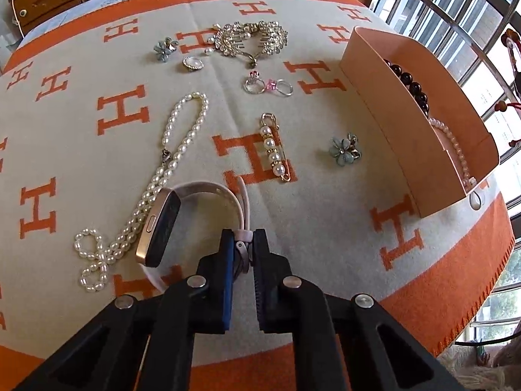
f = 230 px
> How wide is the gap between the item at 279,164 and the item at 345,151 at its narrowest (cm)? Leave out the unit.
3.3
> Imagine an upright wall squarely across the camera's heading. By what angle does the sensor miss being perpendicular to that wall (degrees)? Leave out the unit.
21
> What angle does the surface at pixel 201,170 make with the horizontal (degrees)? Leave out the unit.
0
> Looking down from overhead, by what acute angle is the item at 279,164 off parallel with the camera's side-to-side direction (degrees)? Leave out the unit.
81
